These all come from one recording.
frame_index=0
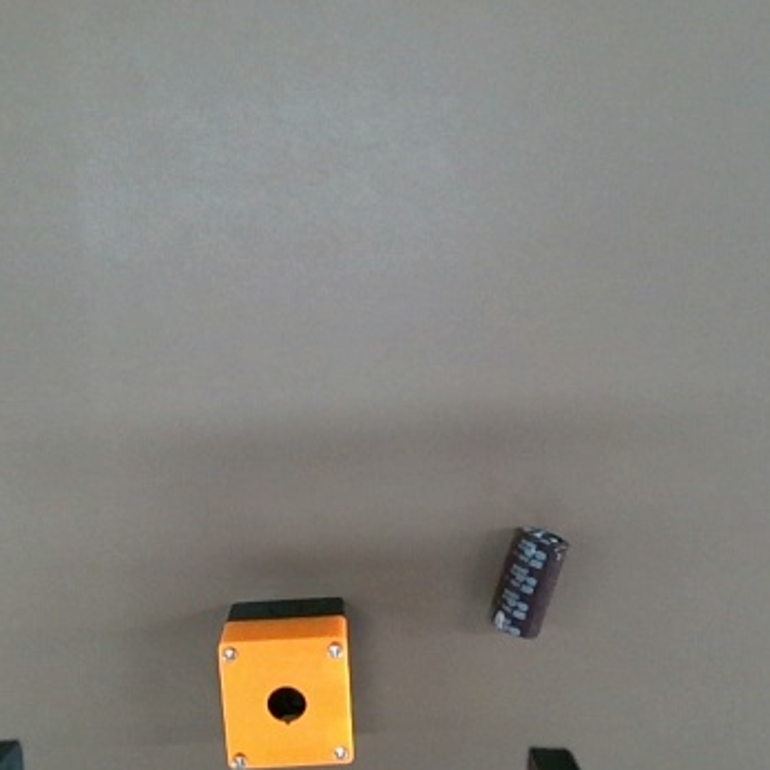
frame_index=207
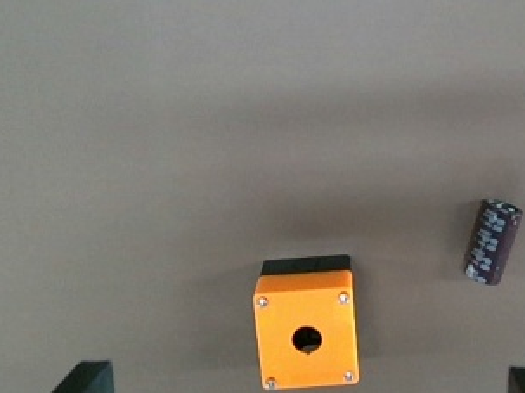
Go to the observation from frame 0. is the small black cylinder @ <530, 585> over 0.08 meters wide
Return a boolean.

false

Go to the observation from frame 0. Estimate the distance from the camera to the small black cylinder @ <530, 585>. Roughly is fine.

It's roughly 0.51 meters from the lens.

